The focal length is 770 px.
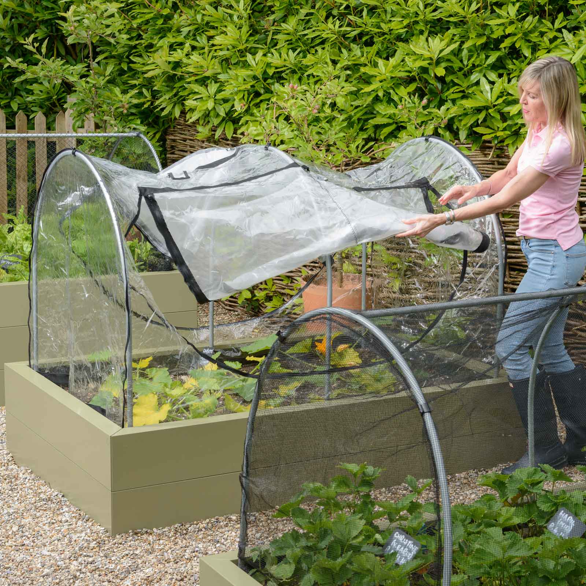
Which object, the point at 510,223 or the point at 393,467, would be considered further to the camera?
the point at 510,223

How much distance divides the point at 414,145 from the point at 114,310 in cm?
184

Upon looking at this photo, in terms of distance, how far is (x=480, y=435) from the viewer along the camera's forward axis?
222cm

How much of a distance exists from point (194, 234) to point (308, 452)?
1253mm

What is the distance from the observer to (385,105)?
476 centimetres

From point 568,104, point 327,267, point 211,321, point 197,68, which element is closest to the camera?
point 568,104

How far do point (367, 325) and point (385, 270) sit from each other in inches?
89.1

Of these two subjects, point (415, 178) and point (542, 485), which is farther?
point (415, 178)

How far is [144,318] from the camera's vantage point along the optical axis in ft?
10.5

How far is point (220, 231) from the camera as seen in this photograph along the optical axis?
120 inches

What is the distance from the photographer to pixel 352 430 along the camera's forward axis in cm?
202

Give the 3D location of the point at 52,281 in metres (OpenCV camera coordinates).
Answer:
(-1.15, -0.06, 3.66)

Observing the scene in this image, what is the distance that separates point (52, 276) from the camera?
3.66 m

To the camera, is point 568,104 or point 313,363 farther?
point 568,104

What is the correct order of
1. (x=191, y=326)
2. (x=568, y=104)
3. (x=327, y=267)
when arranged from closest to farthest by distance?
(x=568, y=104), (x=327, y=267), (x=191, y=326)

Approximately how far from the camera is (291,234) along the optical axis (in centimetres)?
304

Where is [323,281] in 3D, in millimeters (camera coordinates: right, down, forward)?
(180, -68, 4520)

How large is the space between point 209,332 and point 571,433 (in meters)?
2.25

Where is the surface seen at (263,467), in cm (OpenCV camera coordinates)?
(-8, 49, 214)

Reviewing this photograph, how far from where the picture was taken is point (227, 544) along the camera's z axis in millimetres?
2883

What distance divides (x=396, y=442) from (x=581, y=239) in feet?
4.68

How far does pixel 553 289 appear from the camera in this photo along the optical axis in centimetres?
271

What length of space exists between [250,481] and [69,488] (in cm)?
136
